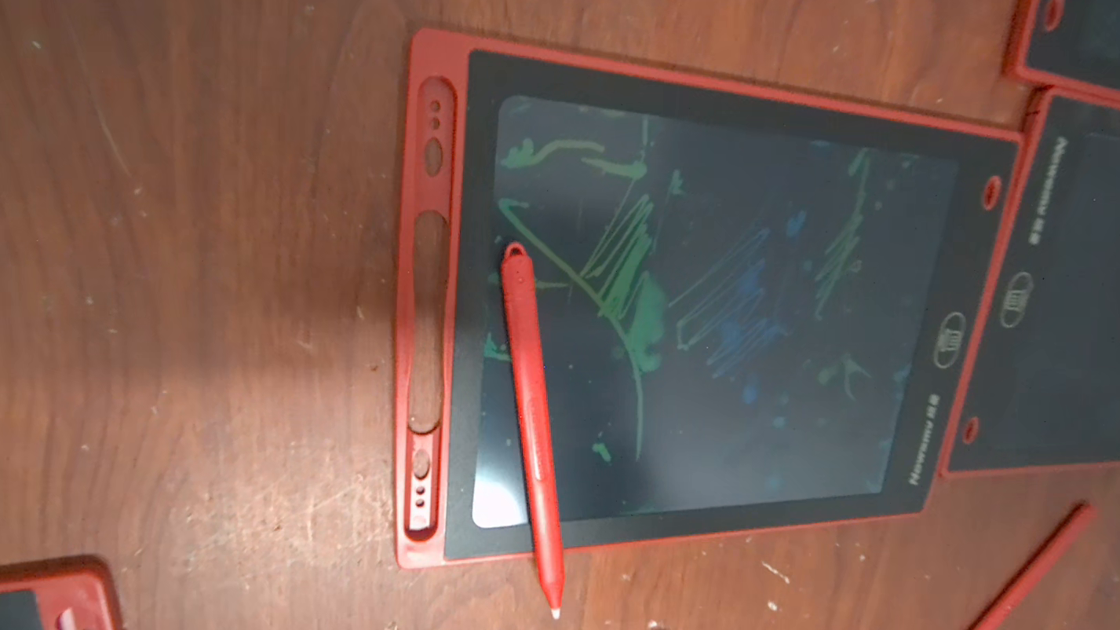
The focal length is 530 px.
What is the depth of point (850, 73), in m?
0.167
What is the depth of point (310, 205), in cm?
13.8
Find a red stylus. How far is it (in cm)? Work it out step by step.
Pixel: (530, 419)
Edges: (514, 243), (555, 614)
Span in pixels = sqrt((555 - 514)**2 + (614 - 243)**2) = 373 px
True span ~ 11.6 cm
Distance from the camera = focal length * true span / span in pixels = 530 * 11.6 / 373 = 16.5 cm
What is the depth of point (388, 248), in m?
0.145
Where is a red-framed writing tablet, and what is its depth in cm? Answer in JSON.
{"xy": [738, 313], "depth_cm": 17.6}
